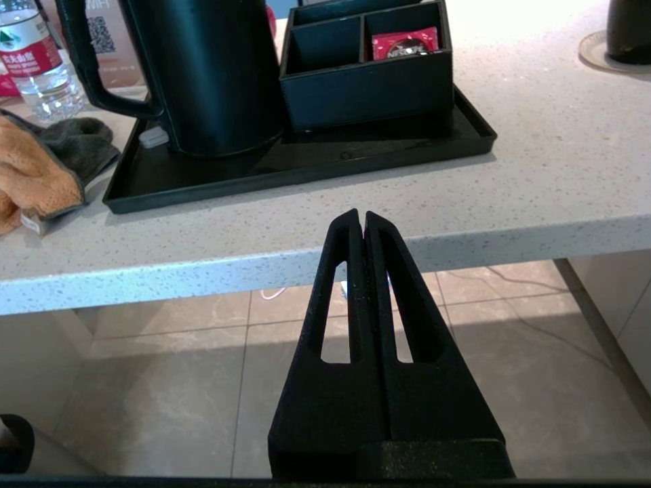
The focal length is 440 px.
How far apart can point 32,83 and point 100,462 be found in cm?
101.8

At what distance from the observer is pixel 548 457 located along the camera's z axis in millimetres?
997

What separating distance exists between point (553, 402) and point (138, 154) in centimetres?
109.7

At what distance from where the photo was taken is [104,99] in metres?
0.412

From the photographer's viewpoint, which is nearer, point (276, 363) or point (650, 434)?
point (650, 434)

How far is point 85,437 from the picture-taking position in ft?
3.969

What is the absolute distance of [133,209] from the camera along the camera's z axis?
1.348ft

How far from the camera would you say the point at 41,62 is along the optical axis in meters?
0.549

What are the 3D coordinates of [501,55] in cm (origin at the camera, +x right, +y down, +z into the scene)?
(22.5, -24.0, 56.1)

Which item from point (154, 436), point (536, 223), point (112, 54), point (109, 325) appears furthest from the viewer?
point (109, 325)

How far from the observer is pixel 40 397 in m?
1.190

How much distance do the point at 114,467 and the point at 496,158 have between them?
1220 millimetres

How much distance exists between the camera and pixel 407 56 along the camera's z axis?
417mm

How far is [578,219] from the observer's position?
342 mm

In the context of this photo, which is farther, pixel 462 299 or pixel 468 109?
pixel 462 299

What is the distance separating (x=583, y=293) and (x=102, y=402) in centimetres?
144.9

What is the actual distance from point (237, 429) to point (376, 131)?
3.234 feet

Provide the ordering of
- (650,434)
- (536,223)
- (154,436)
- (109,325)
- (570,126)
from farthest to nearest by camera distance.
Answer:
(109,325)
(154,436)
(650,434)
(570,126)
(536,223)

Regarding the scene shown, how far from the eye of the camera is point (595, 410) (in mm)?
1053

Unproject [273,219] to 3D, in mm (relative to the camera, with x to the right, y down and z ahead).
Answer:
(-45, -21, 383)

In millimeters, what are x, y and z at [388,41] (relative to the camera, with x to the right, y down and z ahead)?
(68, -218, 473)

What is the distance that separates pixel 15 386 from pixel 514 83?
4.300 feet

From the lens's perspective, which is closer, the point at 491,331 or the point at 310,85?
the point at 310,85
